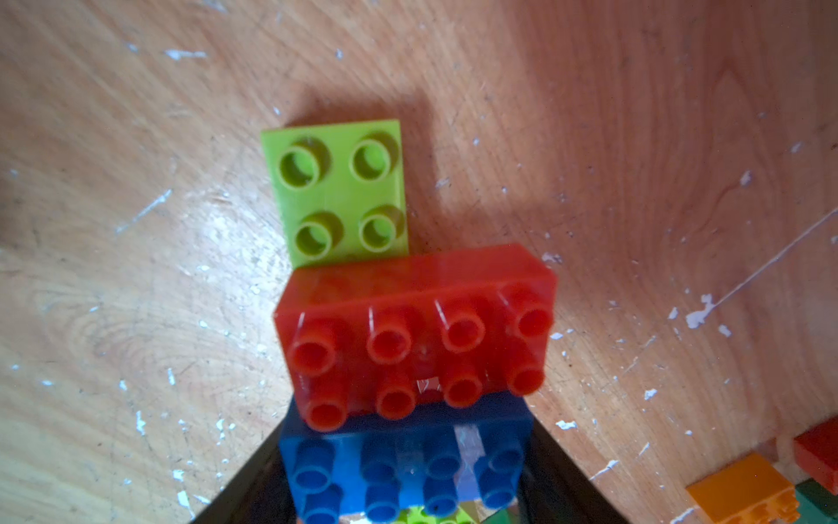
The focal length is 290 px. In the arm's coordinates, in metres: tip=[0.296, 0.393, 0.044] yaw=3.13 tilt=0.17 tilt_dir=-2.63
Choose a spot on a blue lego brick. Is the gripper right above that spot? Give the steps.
Blue lego brick: at (464, 452)
Where the gripper would land: (412, 423)
Gap right in the image: about 0.011 m
Gap up in the image: about 0.010 m, ignoring height (the point only appears below the landing spot because of the viewpoint)
Image right, in the arm's axes = (cos(yaw), sin(yaw)) = (cos(3.13), sin(3.13)) = (-1.000, 0.012)
Image up, in the arm's axes = (-sin(yaw), cos(yaw)) = (-0.012, -1.000)
Move = gap right * image right + gap up * image up = 0.011 * (-1.000, 0.012) + 0.010 * (-0.012, -1.000) = (-0.011, -0.010) m
Goal = tip + move = (0.296, 0.393) + (-0.011, -0.010) = (0.285, 0.383) m
Distance to move = sqrt((-0.011)^2 + (-0.010)^2) = 0.015 m
Lined up (within 0.02 m)? 0.015 < 0.02, so yes
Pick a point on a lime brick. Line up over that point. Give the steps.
Lime brick: at (336, 166)
Where the gripper would land: (412, 423)
Gap right in the image: about -0.018 m
Gap up in the image: about 0.075 m
Image right, in the arm's axes = (cos(yaw), sin(yaw)) = (cos(3.13), sin(3.13)) = (-1.000, 0.012)
Image up, in the arm's axes = (-sin(yaw), cos(yaw)) = (-0.012, -1.000)
Move = gap right * image right + gap up * image up = -0.018 * (-1.000, 0.012) + 0.075 * (-0.012, -1.000) = (0.017, -0.075) m
Goal = tip + move = (0.296, 0.393) + (0.017, -0.075) = (0.313, 0.318) m
Distance to move = sqrt(0.017^2 + (-0.075)^2) = 0.077 m
Lined up before moving (within 0.02 m)? 0.077 >= 0.02, so no
